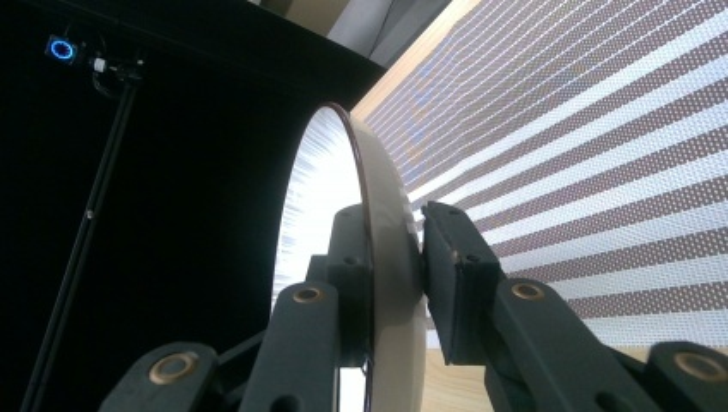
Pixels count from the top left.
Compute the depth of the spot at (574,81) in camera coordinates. ~24.4cm
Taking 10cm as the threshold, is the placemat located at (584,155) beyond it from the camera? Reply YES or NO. YES
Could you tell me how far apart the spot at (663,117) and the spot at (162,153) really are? ~144.0cm
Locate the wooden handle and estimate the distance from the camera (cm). wooden handle not found
